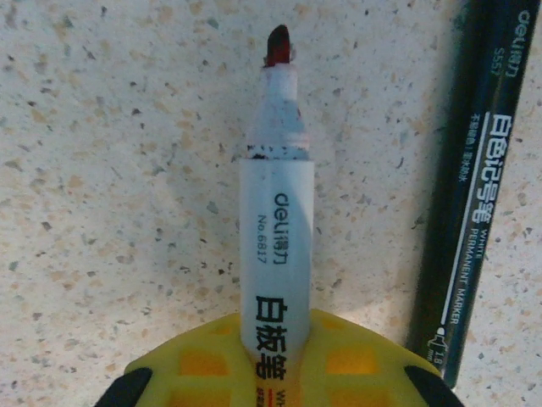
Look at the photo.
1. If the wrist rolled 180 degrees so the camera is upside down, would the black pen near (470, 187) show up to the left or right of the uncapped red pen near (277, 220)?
Left.
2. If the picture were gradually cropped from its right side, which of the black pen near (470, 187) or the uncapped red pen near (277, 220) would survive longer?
The uncapped red pen.
